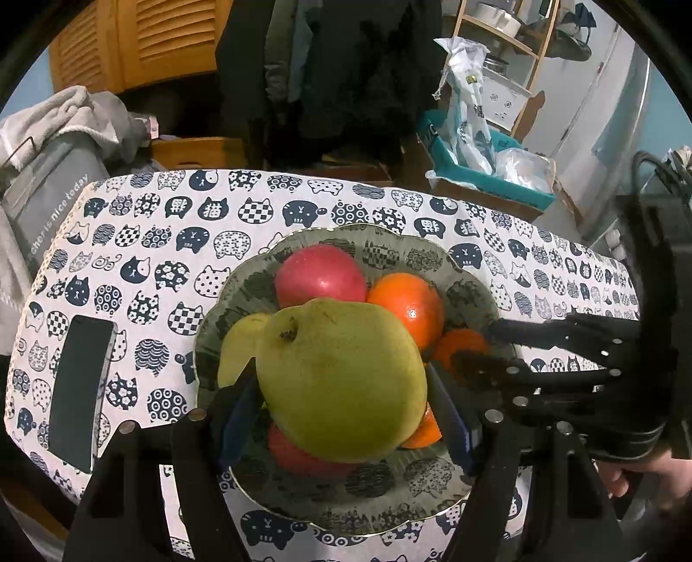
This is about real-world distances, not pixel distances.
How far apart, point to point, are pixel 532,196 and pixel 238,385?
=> Approximately 27.0 in.
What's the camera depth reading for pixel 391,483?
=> Approximately 6.8 in.
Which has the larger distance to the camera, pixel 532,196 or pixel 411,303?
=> Pixel 532,196.
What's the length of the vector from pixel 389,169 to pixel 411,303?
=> Approximately 25.0 in.
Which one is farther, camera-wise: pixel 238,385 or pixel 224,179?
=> Pixel 224,179.
